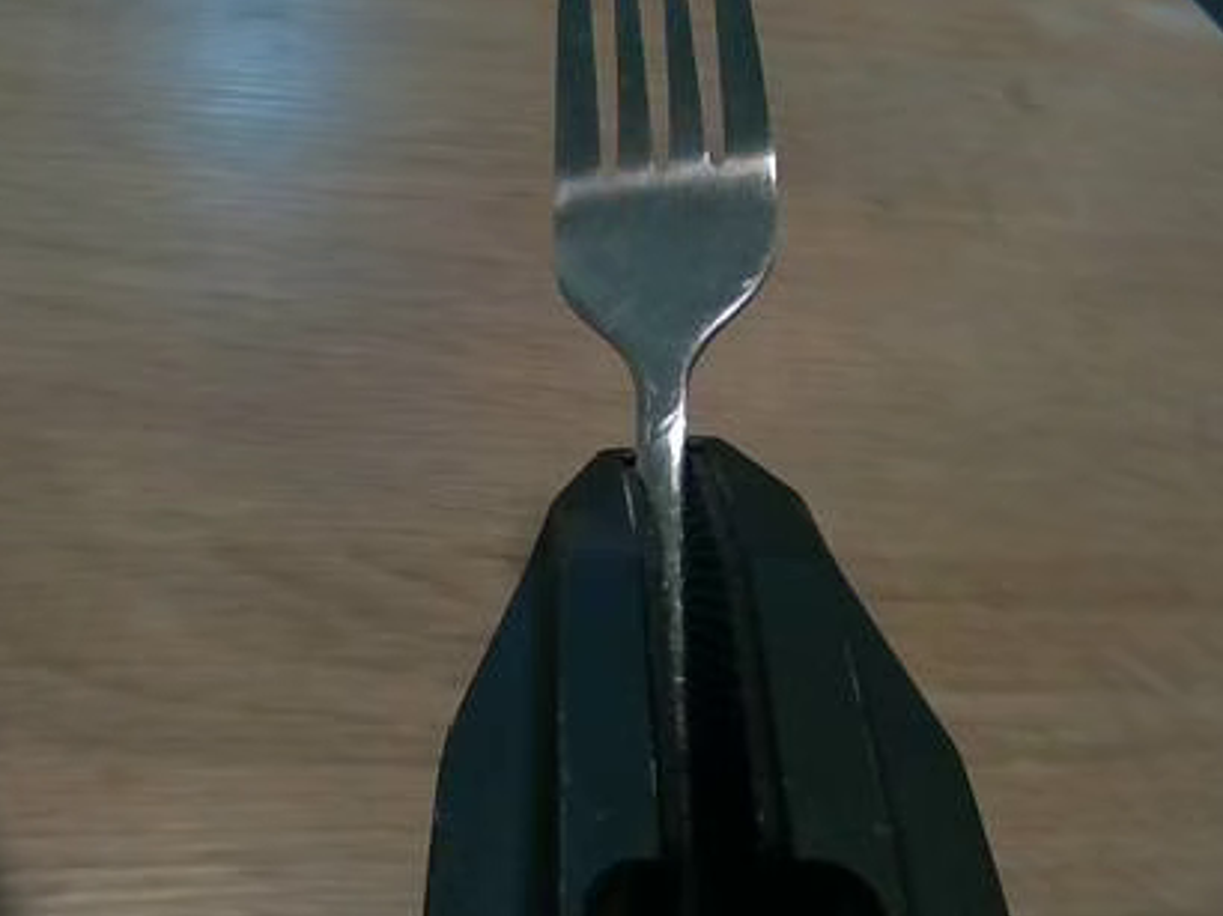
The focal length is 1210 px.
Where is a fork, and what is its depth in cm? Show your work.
Location: (660, 237)
Endpoints: (556, 268), (768, 268)
Apparent span = 768 - 556 = 212 px
Actual span ~ 2.1 cm
Distance = focal length * actual span / apparent span = 1210 * 2.1 / 212 = 12.0 cm
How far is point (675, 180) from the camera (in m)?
0.127
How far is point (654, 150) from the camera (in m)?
0.131
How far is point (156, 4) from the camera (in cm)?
25.8
